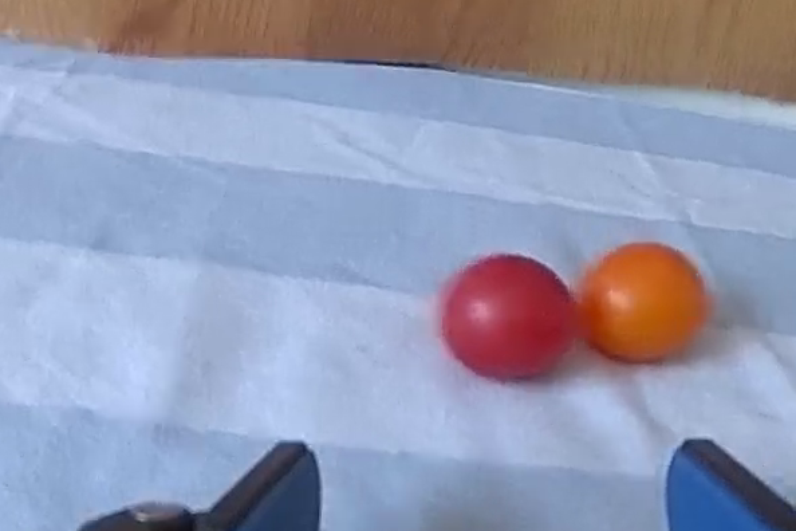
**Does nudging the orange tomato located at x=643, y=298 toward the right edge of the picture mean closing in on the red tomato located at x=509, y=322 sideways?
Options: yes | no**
no

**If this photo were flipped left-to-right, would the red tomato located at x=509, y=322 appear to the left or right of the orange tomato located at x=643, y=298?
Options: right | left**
right

